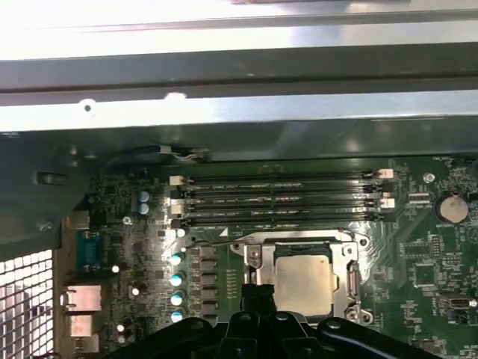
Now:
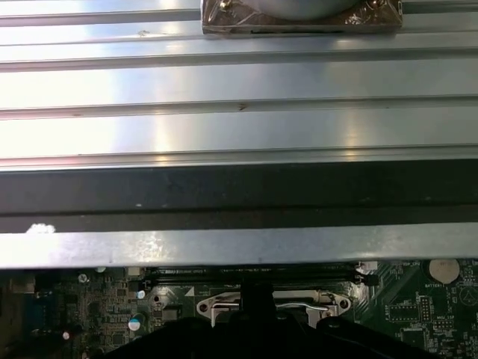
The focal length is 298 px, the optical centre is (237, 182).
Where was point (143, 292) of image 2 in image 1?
[182, 231]
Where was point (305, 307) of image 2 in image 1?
[328, 244]
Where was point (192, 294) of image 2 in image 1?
[226, 234]
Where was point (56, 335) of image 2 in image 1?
[104, 271]
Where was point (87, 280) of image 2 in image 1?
[130, 222]
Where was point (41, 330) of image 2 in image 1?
[91, 266]
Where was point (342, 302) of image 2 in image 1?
[361, 240]
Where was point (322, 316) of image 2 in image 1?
[344, 252]
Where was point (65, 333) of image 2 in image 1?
[114, 267]
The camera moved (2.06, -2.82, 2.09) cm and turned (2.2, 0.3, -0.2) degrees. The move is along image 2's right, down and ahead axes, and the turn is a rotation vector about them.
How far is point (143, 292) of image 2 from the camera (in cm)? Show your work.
Match in image 1: (182, 231)
Lens distortion: small
Without the rotation = (182, 231) rotated by (-2.2, -0.3, 0.2) degrees = (180, 243)
Parallax in y = 243 - 292 = -49 px
Pixels from centre = 243 - 182 = 61 px
Depth = (focal length * move down - pixels from centre * move ahead) / parallax = (298 * (-2.82) - 61 * 2.09) / (-49) = (-840.36 - 127.49) / (-49) = -967.85 / (-49) = 19.8 cm
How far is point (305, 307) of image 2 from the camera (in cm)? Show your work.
Match in image 1: (328, 244)
Lens distortion: small
Without the rotation = (328, 244) rotated by (-2.2, -0.3, 0.2) degrees = (327, 256)
Parallax in y = 256 - 307 = -51 px
Pixels from centre = 256 - 182 = 74 px
Depth = (focal length * move down - pixels from centre * move ahead) / parallax = (298 * (-2.82) - 74 * 2.09) / (-51) = (-840.36 - 154.66) / (-51) = -995.02 / (-51) = 19.5 cm
